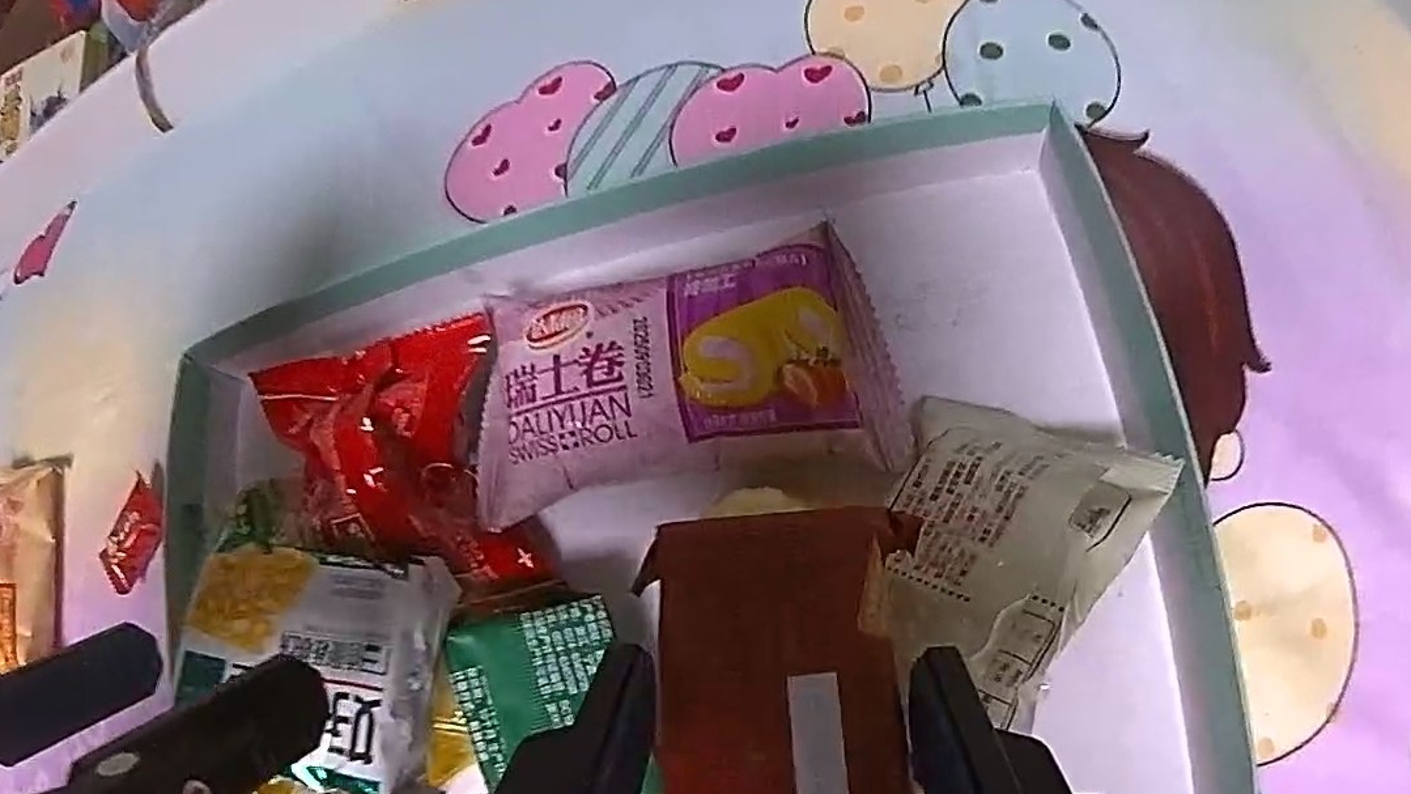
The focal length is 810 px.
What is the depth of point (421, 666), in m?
0.157
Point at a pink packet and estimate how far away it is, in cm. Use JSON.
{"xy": [742, 361], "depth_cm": 17.5}
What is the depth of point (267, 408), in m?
0.185
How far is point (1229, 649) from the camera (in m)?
0.149
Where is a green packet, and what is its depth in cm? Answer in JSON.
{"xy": [515, 667], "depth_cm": 17.0}
